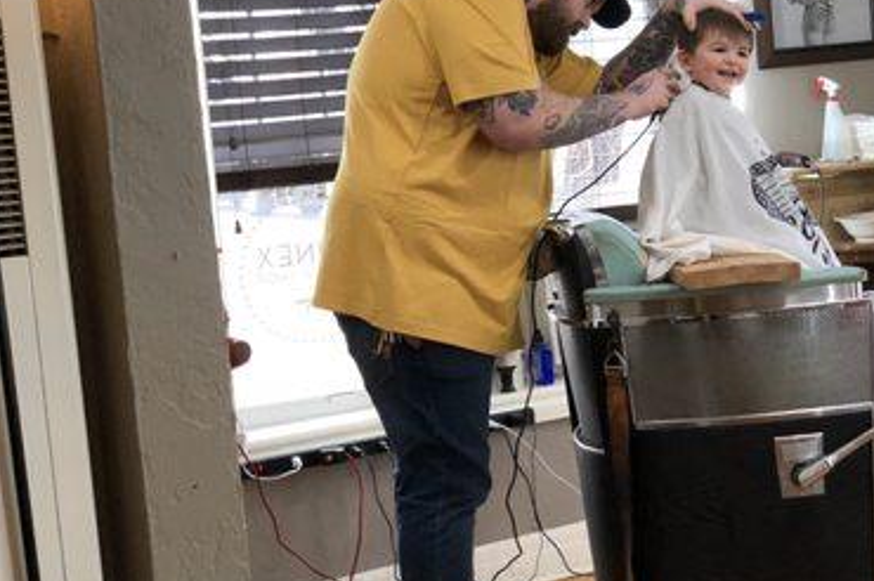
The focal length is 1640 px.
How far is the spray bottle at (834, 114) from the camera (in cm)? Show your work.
Edge pixels: (829, 77), (835, 162)
Real size ≈ 24.0 cm
Size in pixels = sqrt((835 - 829)^2 + (162 - 77)^2) = 85 px
Depth = focal length * real size / size in pixels = 1640 * 24.0 / 85 = 463.1 cm
